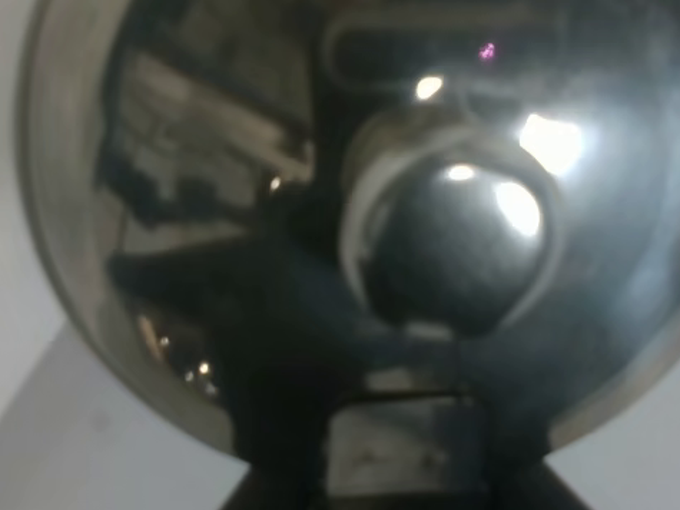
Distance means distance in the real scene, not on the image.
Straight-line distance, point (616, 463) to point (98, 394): 20.7 cm.
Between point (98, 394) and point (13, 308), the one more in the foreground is point (13, 308).
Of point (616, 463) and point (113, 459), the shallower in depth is point (616, 463).
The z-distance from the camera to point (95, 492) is 38.0 cm.
